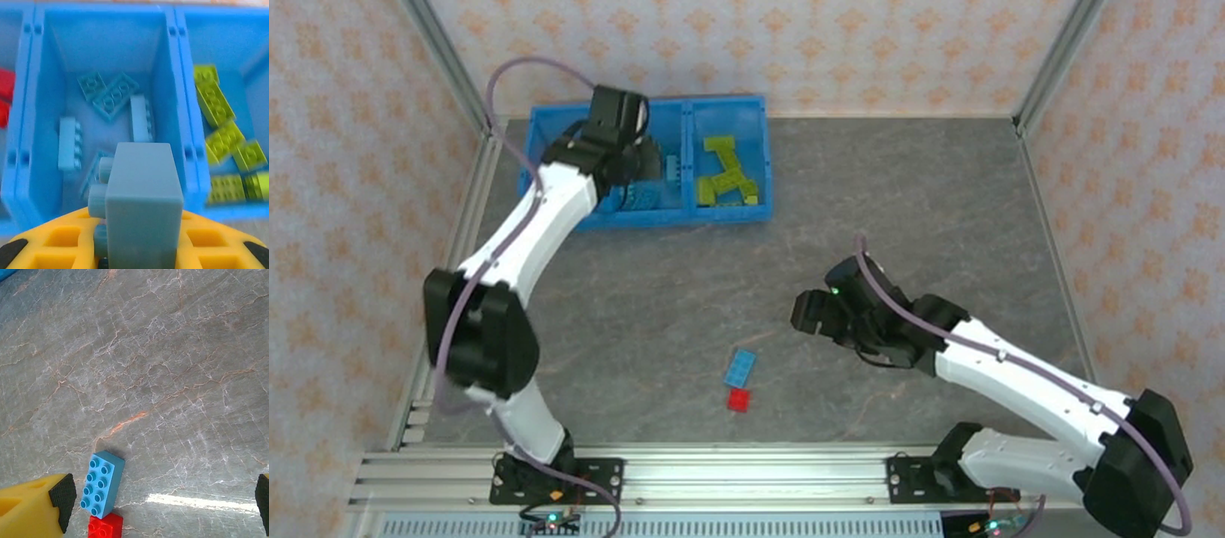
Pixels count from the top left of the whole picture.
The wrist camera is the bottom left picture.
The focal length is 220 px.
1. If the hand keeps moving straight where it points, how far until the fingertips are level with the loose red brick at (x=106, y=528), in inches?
3.1
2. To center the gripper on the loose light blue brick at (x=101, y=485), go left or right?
left
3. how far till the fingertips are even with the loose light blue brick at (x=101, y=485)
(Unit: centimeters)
10.0
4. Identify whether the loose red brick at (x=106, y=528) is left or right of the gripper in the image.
left
